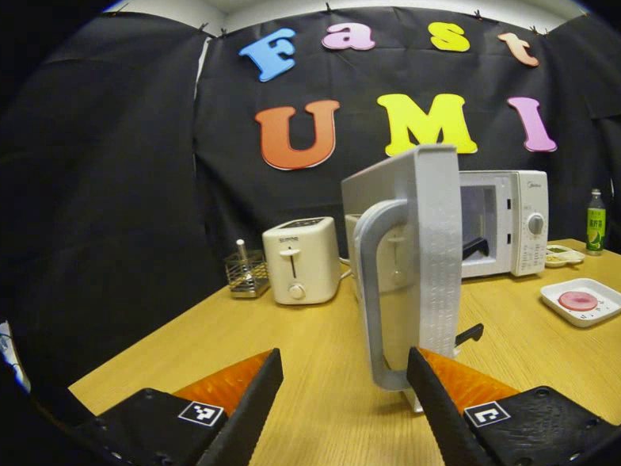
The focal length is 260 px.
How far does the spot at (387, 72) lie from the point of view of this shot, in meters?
0.764
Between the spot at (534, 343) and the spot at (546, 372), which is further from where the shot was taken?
spot at (534, 343)
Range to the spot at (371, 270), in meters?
0.145
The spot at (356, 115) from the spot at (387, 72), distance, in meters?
0.262
